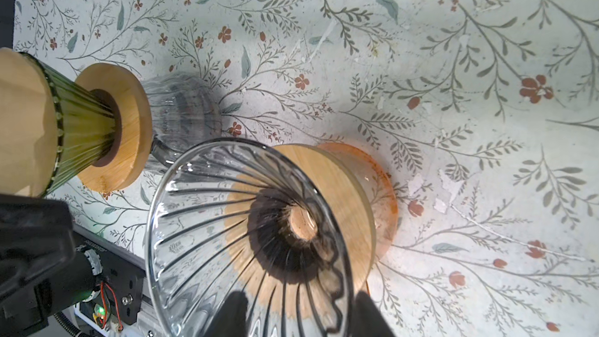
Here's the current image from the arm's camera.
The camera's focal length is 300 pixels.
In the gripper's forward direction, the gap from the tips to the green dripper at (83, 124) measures 12.6 centimeters.
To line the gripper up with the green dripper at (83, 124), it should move 14.3 centimeters to the left and 0.1 centimeters up.
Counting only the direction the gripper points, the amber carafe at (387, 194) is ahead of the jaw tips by 14.0 centimeters.
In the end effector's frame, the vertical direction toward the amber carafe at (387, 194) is down.
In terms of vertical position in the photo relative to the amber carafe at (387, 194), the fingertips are further down.
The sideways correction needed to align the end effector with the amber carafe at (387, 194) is 7.5 centimeters to the right.
